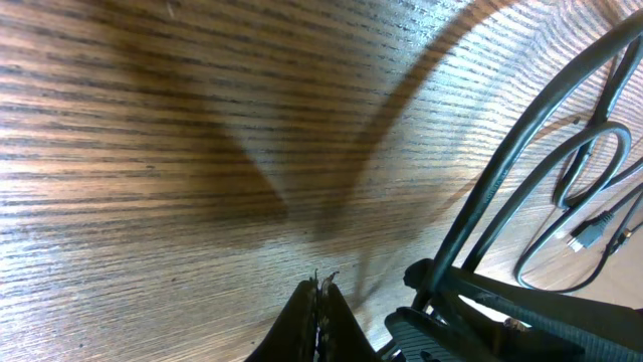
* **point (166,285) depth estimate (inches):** 3.4
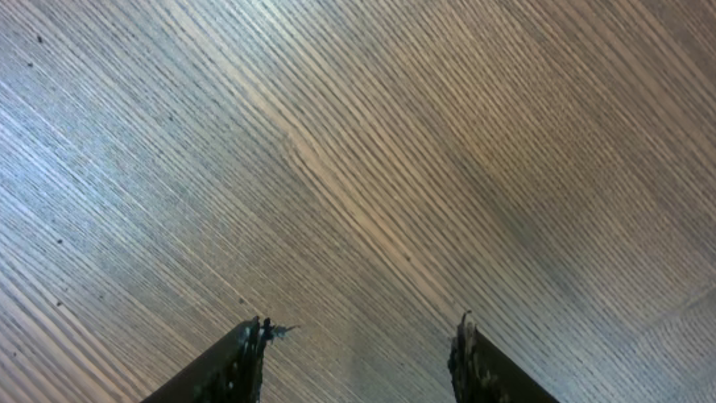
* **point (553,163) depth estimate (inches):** 6.6
